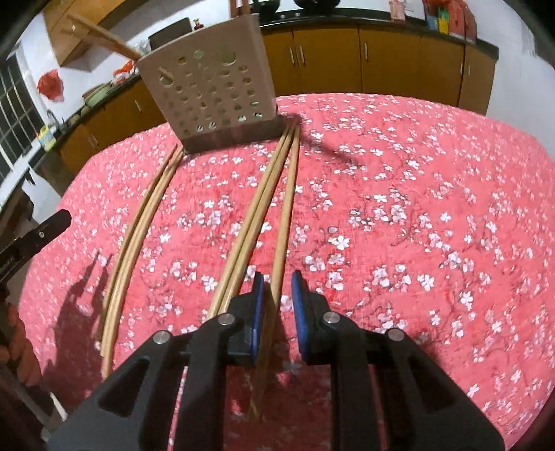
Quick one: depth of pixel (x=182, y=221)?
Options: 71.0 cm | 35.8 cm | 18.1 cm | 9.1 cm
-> 18.1 cm
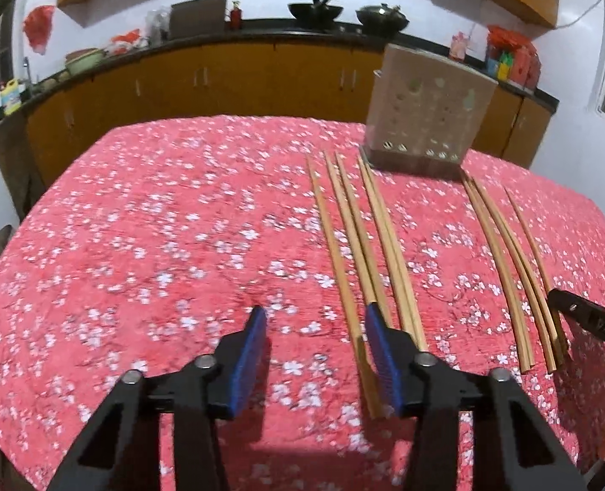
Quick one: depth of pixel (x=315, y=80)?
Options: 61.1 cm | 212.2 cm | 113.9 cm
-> 113.9 cm
